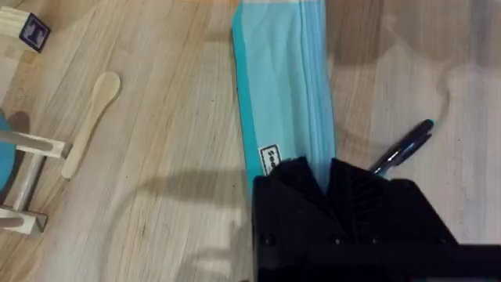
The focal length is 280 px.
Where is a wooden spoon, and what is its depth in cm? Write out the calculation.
Pixel: (106, 86)
Edges: (73, 175), (112, 72)
Span in the image = √((112 − 73)² + (175 − 72)²) = 110 px
Actual span ≈ 10.7 cm
Depth = focal length × actual span ÷ span in the image = 280 × 10.7 ÷ 110 = 27.2 cm
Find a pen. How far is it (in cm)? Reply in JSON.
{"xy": [409, 144], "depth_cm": 26.9}
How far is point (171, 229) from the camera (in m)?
0.260
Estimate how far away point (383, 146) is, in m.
0.277
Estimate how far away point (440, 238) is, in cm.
10.4
